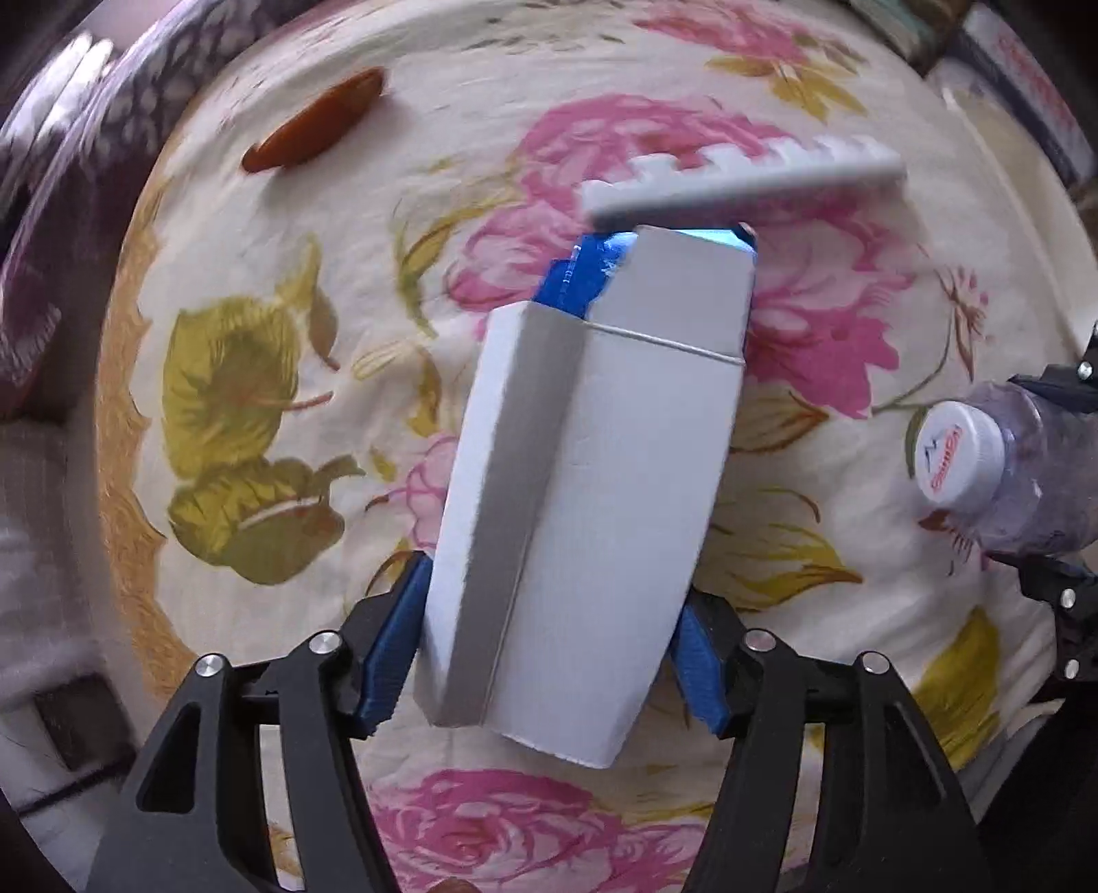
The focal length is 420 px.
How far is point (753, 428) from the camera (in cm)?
11.4
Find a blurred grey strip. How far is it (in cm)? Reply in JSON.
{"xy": [742, 181], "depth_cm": 8.8}
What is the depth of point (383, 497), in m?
0.131
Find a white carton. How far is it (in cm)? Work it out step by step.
Location: (591, 494)
Opposite edges: (456, 453), (709, 520)
Apparent span = √((709 - 456)² + (520 - 453)²) = 262 px
Real span ≈ 5.5 cm
Distance = focal length · real span / apparent span = 420 · 5.5 / 262 = 8.8 cm
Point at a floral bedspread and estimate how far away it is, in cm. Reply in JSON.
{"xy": [234, 273], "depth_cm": 14.7}
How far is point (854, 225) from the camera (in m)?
0.108
